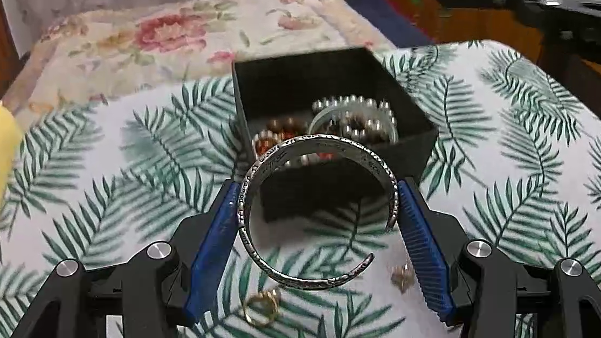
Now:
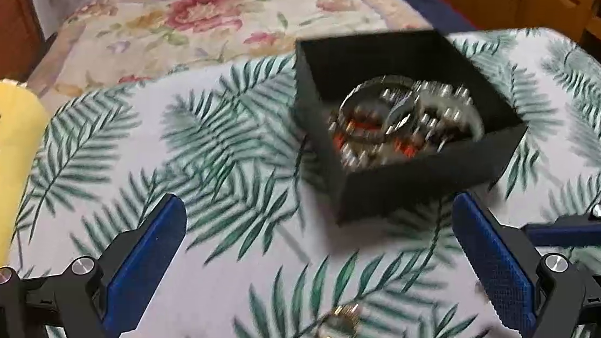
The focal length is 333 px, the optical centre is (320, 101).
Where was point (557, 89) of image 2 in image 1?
[494, 97]
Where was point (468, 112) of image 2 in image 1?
[388, 121]
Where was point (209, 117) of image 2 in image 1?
[161, 131]
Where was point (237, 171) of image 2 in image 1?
[182, 177]
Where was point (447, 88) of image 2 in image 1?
[371, 101]
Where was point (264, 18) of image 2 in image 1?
[228, 37]
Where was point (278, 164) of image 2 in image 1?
[217, 171]
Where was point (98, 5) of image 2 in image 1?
[70, 24]
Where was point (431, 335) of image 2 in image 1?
[346, 320]
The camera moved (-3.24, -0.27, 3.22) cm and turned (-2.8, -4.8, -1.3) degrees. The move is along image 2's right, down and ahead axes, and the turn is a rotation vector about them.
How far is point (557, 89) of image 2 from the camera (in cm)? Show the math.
Match in image 1: (494, 97)
Lens distortion: too large to triangulate
Depth by eye ≈ 30.9 cm
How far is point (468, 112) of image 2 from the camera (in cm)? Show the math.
Match in image 1: (388, 121)
Lens distortion: too large to triangulate
Depth by eye ≈ 22.4 cm
